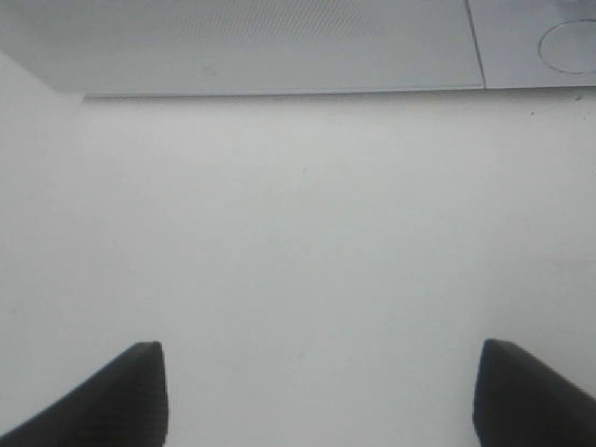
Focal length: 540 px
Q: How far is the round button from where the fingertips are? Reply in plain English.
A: The gap from the gripper tips to the round button is around 8.6 in.
